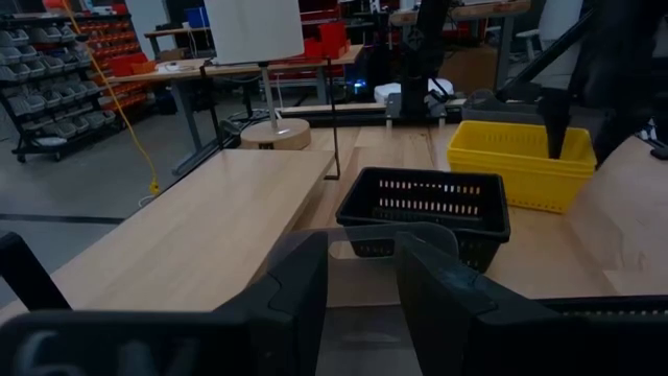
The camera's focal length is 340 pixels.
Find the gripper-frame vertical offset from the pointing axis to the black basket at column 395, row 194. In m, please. The up/down move of the end effector in its own frame that lines it up with the black basket at column 395, row 194 is 0.092 meters down.
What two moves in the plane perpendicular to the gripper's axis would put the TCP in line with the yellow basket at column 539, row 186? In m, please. The in-plane displacement from the gripper axis to the yellow basket at column 539, row 186 amounts to 0.222 meters right and 0.071 meters down.
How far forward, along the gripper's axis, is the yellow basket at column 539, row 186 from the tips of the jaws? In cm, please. Ignoring sideways offset, the yellow basket at column 539, row 186 is ahead of the fingertips along the approach axis by 26.9 centimeters.
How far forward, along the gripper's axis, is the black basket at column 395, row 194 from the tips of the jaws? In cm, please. The remaining forward travel before the fingers are even with the black basket at column 395, row 194 is 29.6 centimeters.
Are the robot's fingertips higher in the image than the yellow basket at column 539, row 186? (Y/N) N.
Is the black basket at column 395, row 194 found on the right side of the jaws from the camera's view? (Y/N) Y
